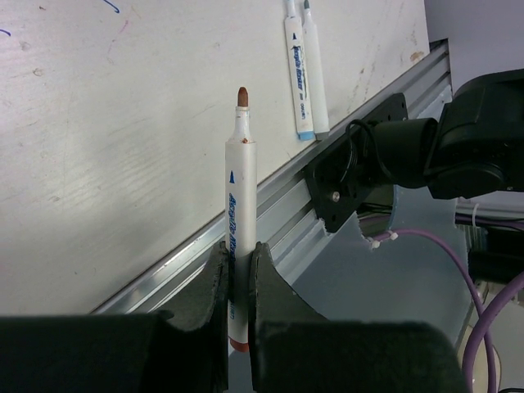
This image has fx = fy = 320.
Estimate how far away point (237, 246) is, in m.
0.12
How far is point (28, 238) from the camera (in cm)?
14.1
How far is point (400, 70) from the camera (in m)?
0.40
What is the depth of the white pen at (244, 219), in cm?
12.8
